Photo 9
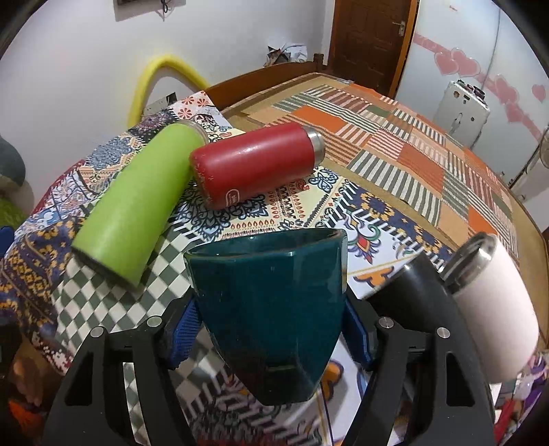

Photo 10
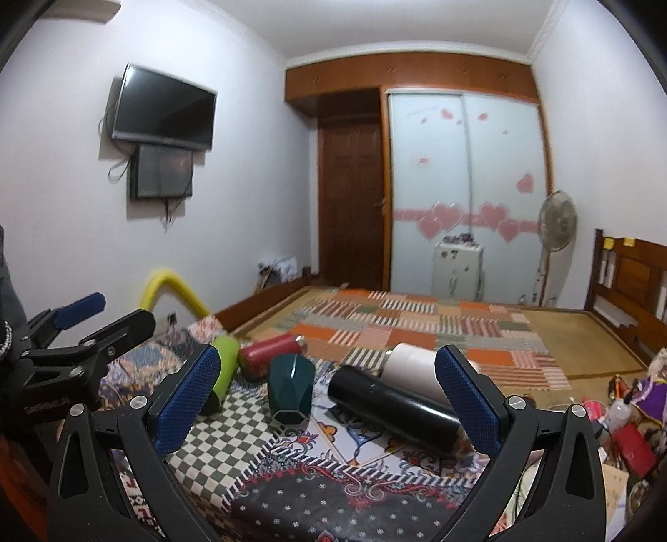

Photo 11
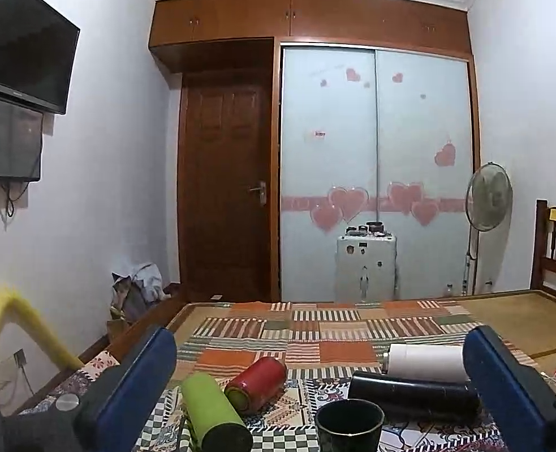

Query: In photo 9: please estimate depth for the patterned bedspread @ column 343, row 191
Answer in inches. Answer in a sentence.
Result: It's roughly 8.7 in from the lens.
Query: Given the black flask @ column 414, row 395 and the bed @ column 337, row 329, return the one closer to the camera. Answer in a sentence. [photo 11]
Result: The closer one is the black flask.
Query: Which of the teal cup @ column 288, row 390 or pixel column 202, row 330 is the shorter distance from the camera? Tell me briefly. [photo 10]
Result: The teal cup @ column 288, row 390, it seems.
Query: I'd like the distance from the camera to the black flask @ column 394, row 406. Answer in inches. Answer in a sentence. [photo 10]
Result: I'd say 10.7 in.
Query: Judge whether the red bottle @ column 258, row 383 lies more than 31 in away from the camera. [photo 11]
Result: Nope.
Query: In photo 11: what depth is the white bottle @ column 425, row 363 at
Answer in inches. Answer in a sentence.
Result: The camera is 18.6 in from the white bottle @ column 425, row 363.
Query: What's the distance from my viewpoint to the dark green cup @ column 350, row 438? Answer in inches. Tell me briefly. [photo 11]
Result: Depth: 11.5 in.
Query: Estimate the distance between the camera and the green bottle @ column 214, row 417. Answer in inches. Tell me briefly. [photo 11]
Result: Somewhere near 14.7 in.
